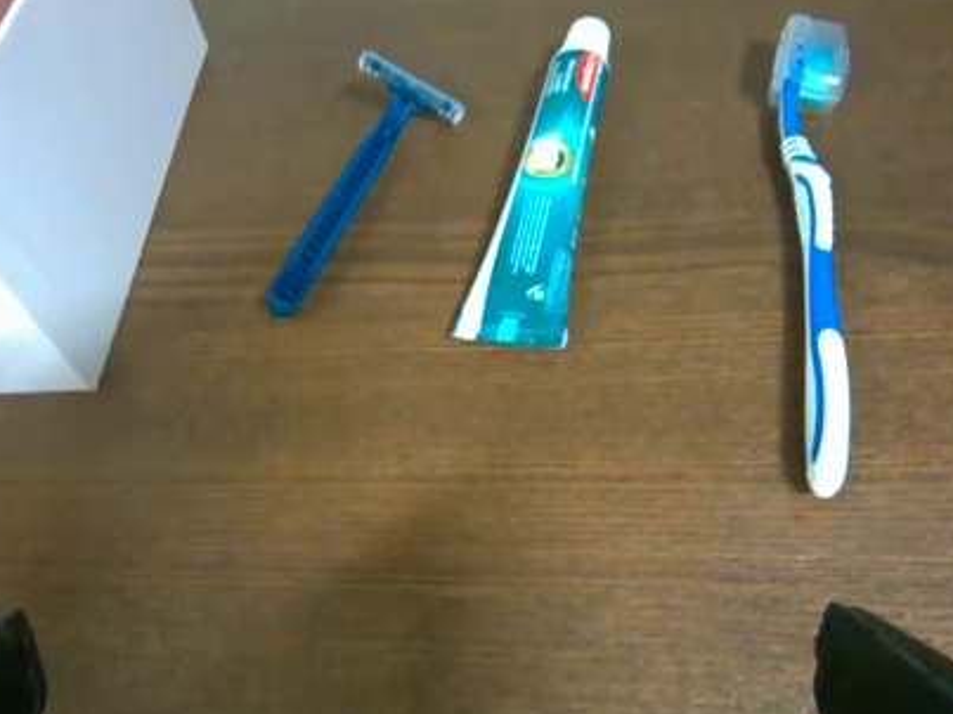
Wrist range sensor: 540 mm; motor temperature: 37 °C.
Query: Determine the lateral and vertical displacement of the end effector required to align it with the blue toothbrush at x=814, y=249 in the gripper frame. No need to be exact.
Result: Right by 12 centimetres; up by 1 centimetre.
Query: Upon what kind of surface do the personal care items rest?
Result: The personal care items rest on a brown wooden surface.
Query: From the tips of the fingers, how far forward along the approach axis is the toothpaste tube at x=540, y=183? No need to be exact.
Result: 19 centimetres.
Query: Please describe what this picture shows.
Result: The picture shows a blue razor, a teal toothpaste tube and a blue and white toothbrush with a clear head cover laid out on a brown wooden surface, with a white box-like object at the upper left.
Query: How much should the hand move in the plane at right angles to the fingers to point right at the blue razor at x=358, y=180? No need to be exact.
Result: Left by 2 centimetres; up by 2 centimetres.
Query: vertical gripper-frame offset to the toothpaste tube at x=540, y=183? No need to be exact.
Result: Up by 2 centimetres.
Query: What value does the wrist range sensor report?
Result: 540 mm
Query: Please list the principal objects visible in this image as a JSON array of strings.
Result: ["razor", "toothpaste tube", "toothbrush", "white box-like object"]
